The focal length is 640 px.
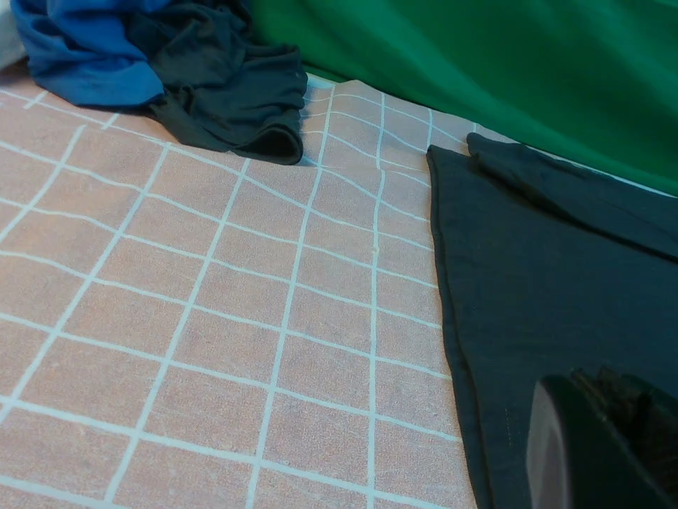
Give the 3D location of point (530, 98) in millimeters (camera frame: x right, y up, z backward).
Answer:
(185, 150, -616)

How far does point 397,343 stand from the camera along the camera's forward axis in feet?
1.103

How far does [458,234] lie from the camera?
446 mm

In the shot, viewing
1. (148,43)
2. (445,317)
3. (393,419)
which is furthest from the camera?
(148,43)

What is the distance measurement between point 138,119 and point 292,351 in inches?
8.83

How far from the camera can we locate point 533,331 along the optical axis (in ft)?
1.225

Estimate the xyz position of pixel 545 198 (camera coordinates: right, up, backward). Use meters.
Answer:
(0.170, 0.046, -0.523)

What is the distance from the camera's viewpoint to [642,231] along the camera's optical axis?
1.776ft

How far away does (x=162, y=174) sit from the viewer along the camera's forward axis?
394mm

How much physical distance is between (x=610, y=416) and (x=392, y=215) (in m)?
0.343

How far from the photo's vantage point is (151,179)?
38.6cm

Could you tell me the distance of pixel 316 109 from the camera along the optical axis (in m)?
0.538

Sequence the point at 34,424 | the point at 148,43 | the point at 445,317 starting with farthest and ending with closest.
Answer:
the point at 148,43 → the point at 445,317 → the point at 34,424

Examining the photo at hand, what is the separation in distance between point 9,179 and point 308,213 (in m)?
0.170

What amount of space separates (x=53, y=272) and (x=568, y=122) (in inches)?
19.70

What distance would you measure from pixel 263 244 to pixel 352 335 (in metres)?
0.081

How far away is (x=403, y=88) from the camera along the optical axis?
2.031ft

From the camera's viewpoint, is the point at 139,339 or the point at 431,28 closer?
the point at 139,339

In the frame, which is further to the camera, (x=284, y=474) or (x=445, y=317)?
(x=445, y=317)

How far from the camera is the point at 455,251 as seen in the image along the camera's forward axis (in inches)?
16.74

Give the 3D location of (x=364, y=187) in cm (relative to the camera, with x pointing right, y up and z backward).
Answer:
(1.8, 4.8, -45.9)

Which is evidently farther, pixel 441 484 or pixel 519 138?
pixel 519 138

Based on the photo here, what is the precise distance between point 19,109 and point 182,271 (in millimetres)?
169
